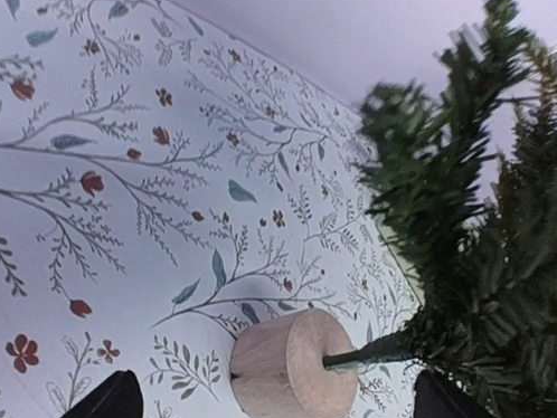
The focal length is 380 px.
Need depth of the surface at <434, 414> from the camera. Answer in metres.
0.081 metres
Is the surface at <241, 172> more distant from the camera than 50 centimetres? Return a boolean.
False
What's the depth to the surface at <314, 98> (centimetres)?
52.1 centimetres
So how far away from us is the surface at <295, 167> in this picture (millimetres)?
399 millimetres
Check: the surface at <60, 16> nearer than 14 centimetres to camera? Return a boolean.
False
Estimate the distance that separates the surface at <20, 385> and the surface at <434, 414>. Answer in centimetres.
16.5 centimetres
